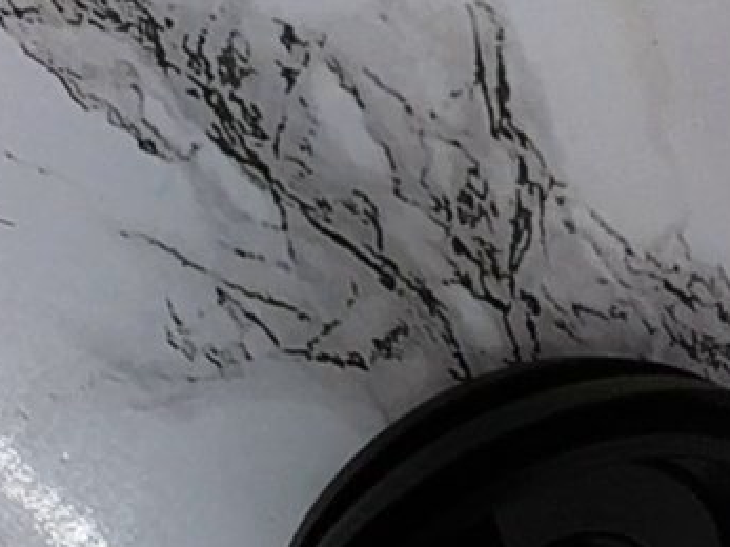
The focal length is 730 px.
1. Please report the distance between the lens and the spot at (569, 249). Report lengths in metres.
0.111 metres
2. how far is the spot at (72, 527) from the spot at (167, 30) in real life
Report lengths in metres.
0.081 metres
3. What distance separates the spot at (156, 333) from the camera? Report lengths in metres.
0.107 metres
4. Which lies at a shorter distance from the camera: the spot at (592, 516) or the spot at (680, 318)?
The spot at (592, 516)
